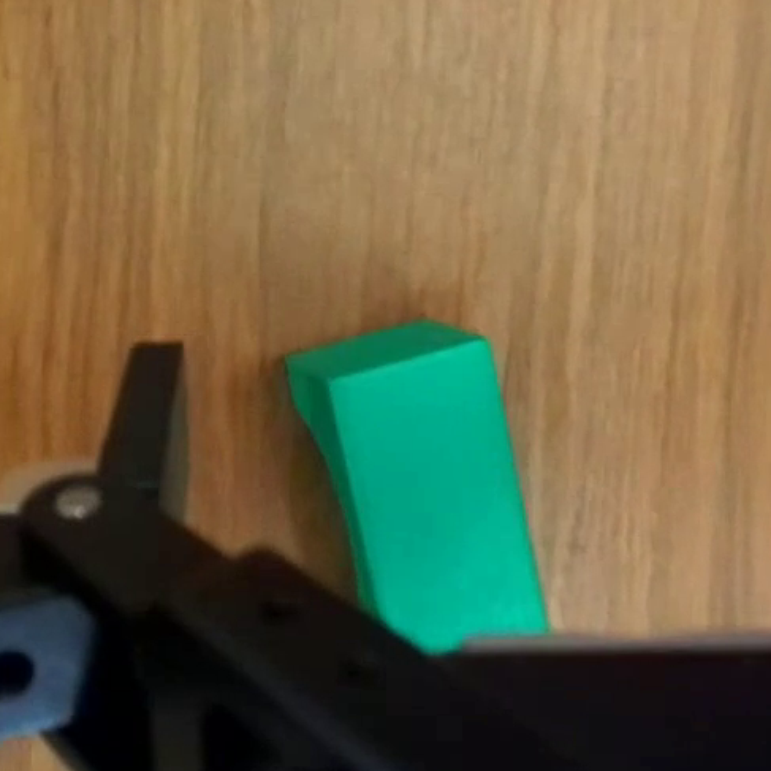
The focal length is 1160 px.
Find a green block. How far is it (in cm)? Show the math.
Location: (432, 485)
Edges: (340, 506), (517, 468)
Size in the image = √((517 − 340)² + (506 − 468)²) = 181 px
Actual size ≈ 3.3 cm
Depth = focal length × actual size ÷ size in the image = 1160 × 3.3 ÷ 181 = 21.1 cm
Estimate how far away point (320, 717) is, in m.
0.079
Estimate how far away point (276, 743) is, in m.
0.084
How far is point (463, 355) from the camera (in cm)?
20.5
